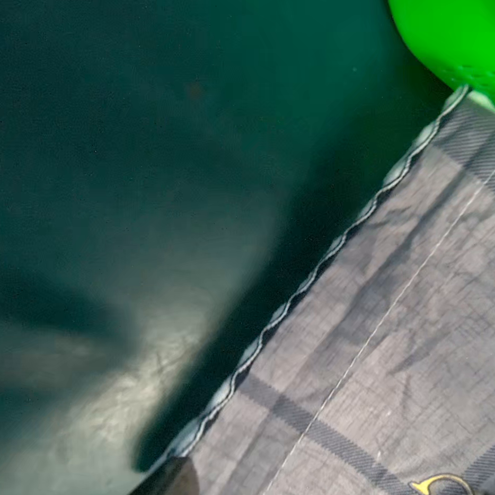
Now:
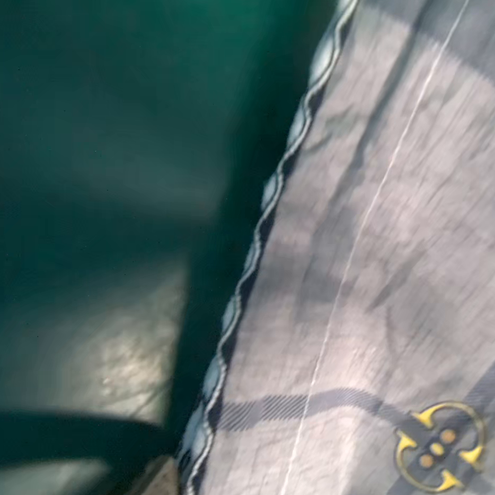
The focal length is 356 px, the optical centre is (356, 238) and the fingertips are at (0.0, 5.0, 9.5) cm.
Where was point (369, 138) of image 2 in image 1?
[418, 231]
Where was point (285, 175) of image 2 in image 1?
[348, 237]
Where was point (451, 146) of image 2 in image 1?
[482, 253]
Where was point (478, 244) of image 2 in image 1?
out of view
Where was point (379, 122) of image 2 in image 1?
[428, 222]
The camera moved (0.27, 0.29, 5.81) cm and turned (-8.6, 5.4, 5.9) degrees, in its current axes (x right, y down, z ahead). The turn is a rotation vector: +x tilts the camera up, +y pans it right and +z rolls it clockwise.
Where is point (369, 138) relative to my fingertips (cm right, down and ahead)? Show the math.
Match in image 1: (418, 231)
Lens distortion: small, but non-square pixels can throw off triangulation
Depth by eye ~ 9.3 cm
Right of the camera = (x - centre x) * depth / focal length = (369 - 356) * 9.3 / 356 = 0.3 cm
Down from the camera = (y - centre y) * depth / focal length = (138 - 238) * 9.3 / 356 = -2.6 cm
Offset = (right, down, depth) - fingertips = (0.3, -2.6, 9.3) - (0.0, 5.0, 9.5) = (0.3, -7.6, -0.2) cm
Between the fingers? no
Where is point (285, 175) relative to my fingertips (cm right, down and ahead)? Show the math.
Match in image 1: (348, 237)
Lens distortion: small, but non-square pixels can throw off triangulation
Depth by eye ~ 9.0 cm
Right of the camera = (x - centre x) * depth / focal length = (285 - 356) * 9.0 / 356 = -1.8 cm
Down from the camera = (y - centre y) * depth / focal length = (175 - 238) * 9.0 / 356 = -1.6 cm
Offset = (right, down, depth) - fingertips = (-1.8, -1.6, 9.0) - (0.0, 5.0, 9.5) = (-1.8, -6.6, -0.5) cm
Between the fingers? no
